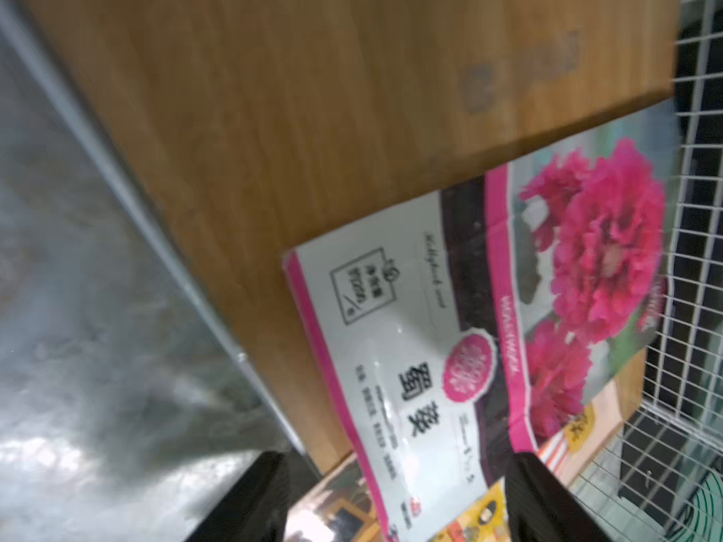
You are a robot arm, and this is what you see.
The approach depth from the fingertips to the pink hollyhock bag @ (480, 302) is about forty-two millimetres.
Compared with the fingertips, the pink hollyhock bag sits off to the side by twenty-nine millimetres to the right.
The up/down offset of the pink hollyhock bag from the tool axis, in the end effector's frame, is twenty-four millimetres up.
